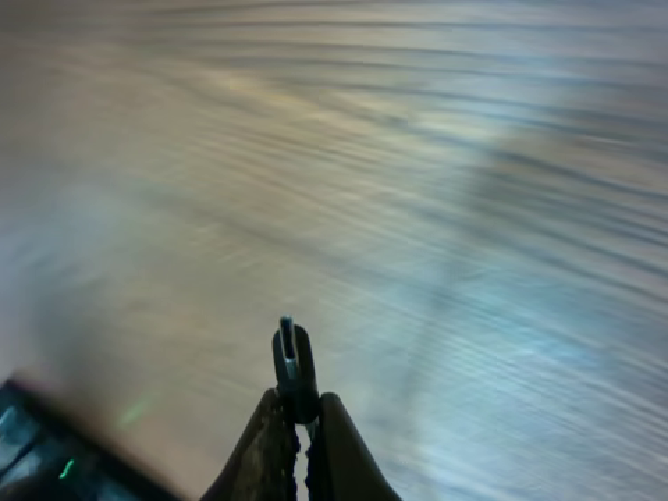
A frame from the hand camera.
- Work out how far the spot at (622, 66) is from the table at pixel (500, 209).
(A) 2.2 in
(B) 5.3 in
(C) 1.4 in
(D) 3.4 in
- A
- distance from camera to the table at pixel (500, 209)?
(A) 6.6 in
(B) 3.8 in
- A
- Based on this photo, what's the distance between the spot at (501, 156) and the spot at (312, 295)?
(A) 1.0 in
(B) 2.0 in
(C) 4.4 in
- C
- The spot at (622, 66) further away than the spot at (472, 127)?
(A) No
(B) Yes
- A
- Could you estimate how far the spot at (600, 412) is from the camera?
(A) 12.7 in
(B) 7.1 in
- B
